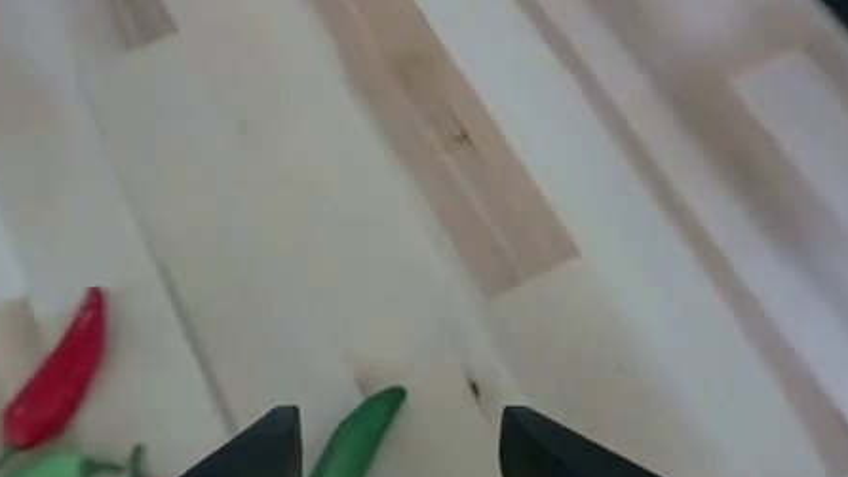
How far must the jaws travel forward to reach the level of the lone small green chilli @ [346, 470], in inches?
2.4
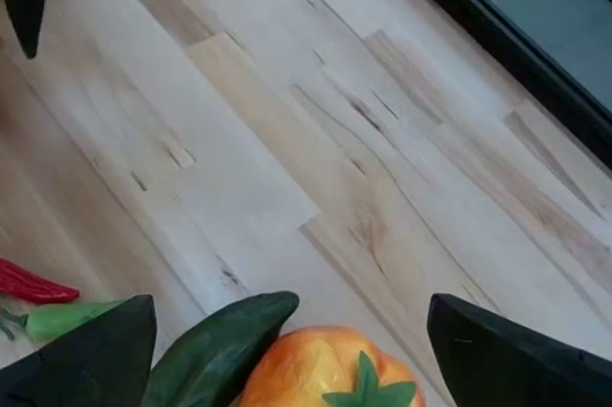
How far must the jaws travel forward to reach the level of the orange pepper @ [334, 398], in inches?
1.5
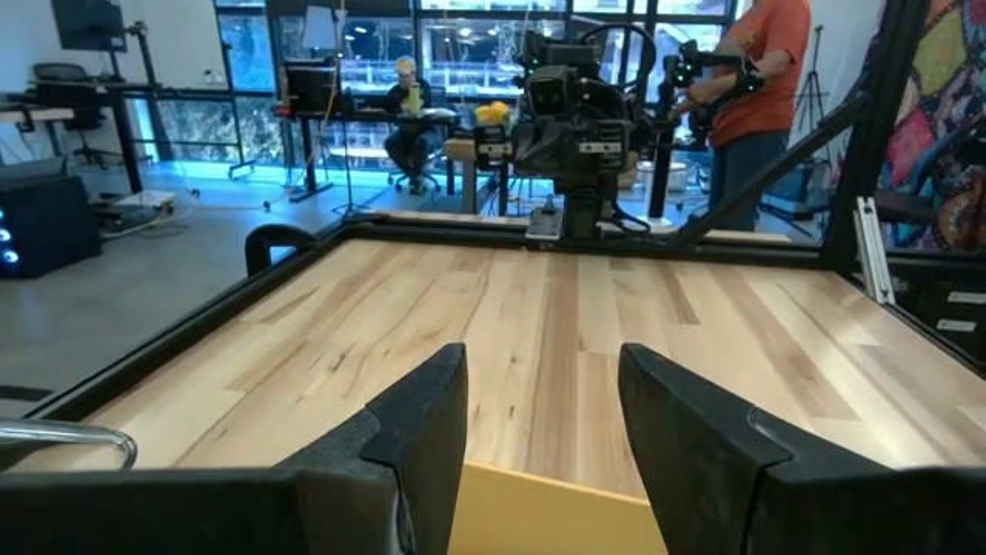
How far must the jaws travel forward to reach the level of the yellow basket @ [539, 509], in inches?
2.8
